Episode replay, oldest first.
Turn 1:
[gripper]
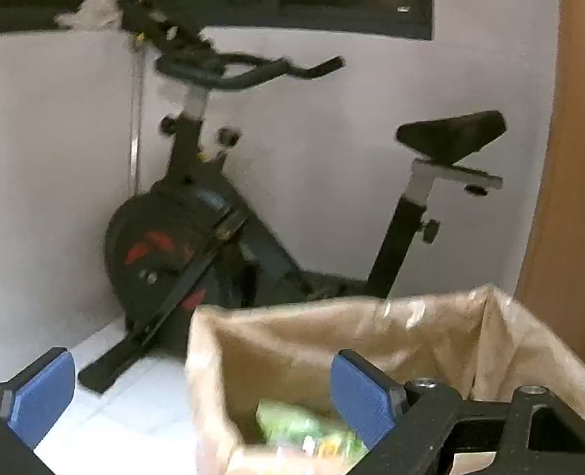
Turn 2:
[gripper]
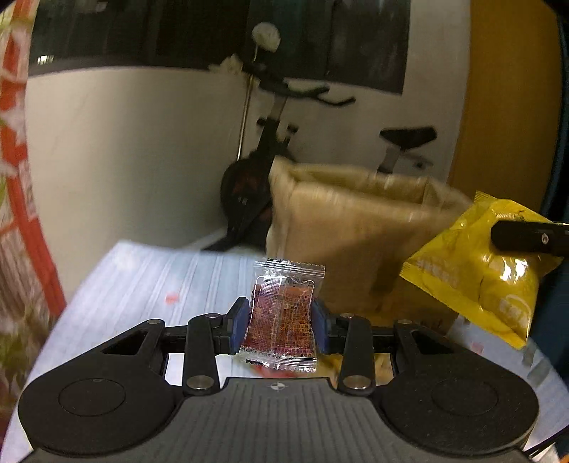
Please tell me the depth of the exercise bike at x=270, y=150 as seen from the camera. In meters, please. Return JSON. {"answer_m": 1.25}
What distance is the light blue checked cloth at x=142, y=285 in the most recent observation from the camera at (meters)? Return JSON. {"answer_m": 0.45}
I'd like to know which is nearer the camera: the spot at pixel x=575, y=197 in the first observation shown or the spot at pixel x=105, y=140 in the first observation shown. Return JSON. {"answer": "spot at pixel x=575, y=197 in the first observation shown"}
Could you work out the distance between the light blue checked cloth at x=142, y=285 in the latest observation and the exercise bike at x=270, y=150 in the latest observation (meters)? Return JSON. {"answer_m": 0.98}
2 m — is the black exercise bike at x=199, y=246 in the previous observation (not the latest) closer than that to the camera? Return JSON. {"answer": true}
